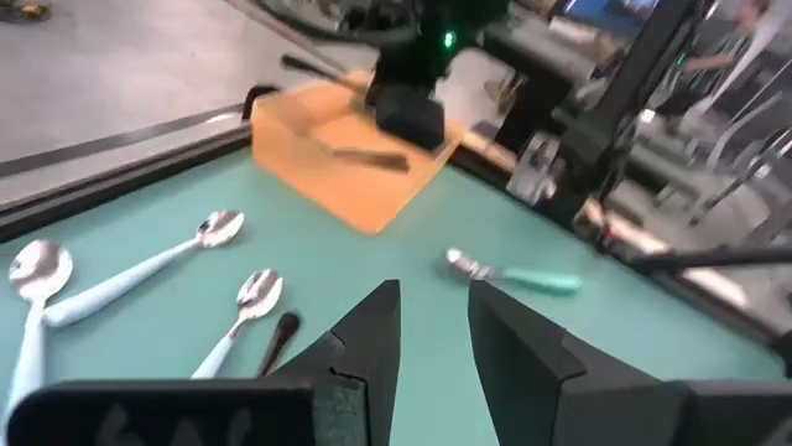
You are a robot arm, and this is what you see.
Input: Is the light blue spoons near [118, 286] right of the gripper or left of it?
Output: My answer: left.
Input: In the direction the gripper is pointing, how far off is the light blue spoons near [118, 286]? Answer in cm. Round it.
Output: Something like 15cm.
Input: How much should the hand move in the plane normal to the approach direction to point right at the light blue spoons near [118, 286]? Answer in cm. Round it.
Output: Shift 21cm left and 8cm down.
